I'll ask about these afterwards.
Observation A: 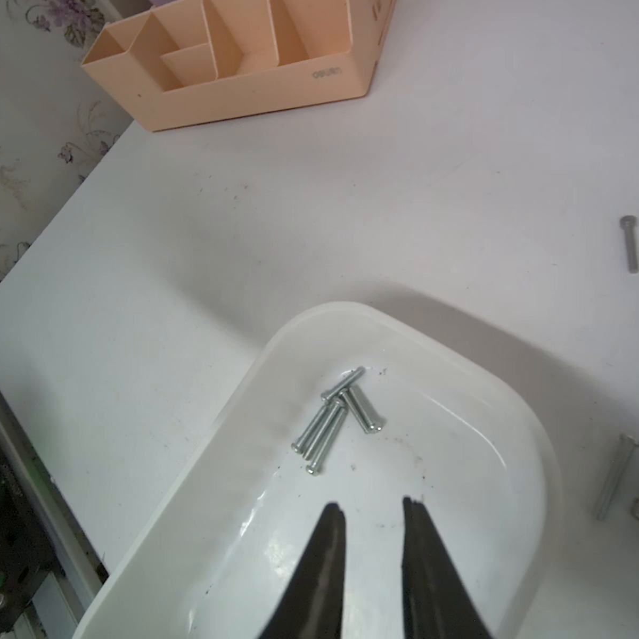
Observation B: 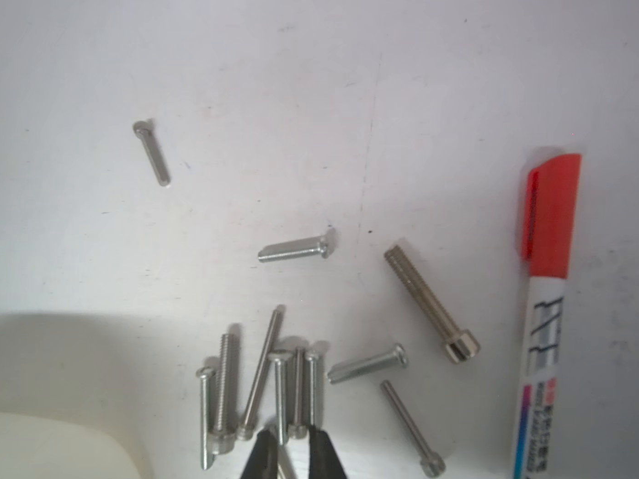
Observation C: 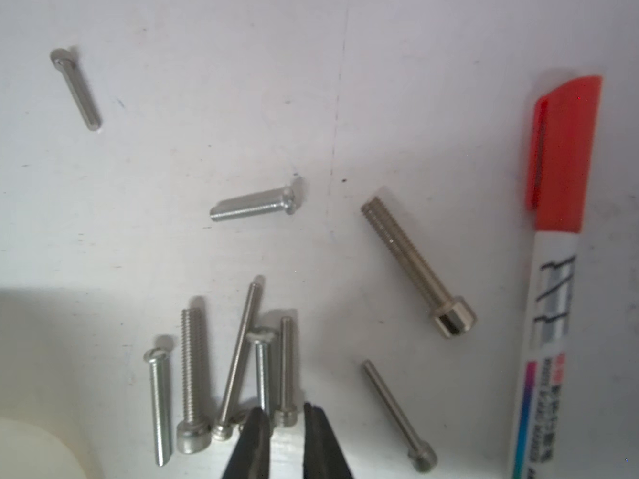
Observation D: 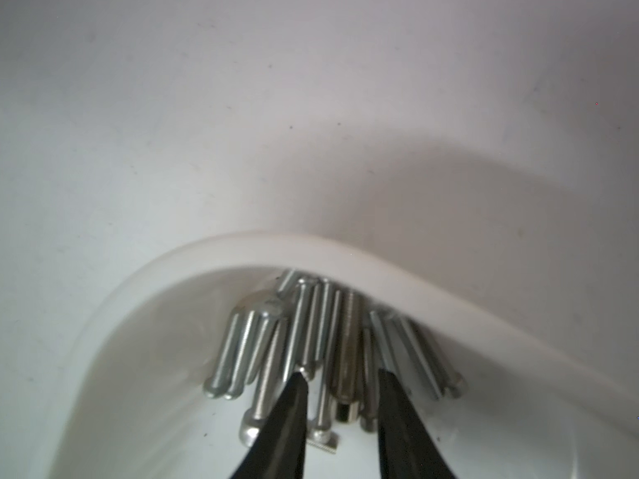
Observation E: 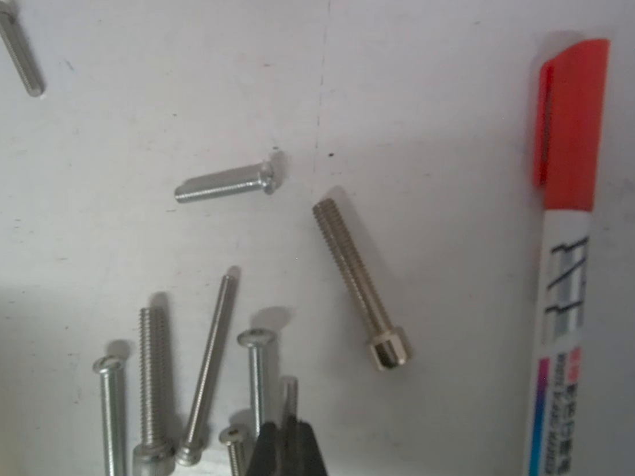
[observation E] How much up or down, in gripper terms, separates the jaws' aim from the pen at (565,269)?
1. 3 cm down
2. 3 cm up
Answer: 2.
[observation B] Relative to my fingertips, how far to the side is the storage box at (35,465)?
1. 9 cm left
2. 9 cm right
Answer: 1.
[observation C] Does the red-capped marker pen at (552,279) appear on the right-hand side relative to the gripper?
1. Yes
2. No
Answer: 1.
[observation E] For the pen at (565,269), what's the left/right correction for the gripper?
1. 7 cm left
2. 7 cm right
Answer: 2.
